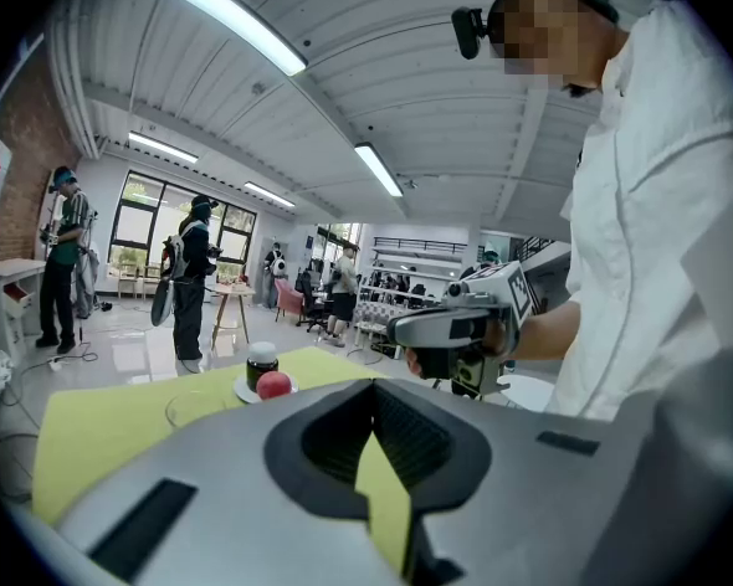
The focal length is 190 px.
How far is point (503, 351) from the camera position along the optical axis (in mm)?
161

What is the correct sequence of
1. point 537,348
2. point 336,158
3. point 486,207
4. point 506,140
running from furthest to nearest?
1. point 486,207
2. point 336,158
3. point 506,140
4. point 537,348

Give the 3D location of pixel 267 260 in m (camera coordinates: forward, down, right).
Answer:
(4.102, -0.769, -2.326)

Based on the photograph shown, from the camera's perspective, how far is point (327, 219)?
4.216m

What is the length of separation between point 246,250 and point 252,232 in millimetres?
487

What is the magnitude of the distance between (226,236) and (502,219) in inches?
234.73

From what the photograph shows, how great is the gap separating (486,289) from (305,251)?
4827mm

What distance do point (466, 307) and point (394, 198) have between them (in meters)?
3.220

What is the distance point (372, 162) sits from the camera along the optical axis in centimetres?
179.8

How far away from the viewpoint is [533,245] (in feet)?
16.135

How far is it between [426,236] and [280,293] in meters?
3.190

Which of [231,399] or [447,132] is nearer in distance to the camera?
[231,399]

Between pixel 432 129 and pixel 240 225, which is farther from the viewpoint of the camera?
pixel 240 225

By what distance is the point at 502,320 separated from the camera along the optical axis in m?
0.168

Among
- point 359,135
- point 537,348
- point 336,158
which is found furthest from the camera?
point 336,158

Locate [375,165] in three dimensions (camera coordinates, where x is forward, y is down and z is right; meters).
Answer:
(1.853, -1.426, 0.099)

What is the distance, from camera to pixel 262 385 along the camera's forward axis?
0.296 meters

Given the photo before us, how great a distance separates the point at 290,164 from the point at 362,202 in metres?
1.628

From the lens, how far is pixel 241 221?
159.48 inches

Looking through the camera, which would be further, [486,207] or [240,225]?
[240,225]

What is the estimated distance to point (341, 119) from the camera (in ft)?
4.794

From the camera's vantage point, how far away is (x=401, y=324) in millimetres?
157

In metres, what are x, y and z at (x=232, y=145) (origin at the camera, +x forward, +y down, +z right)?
(1.966, -2.135, -1.961)
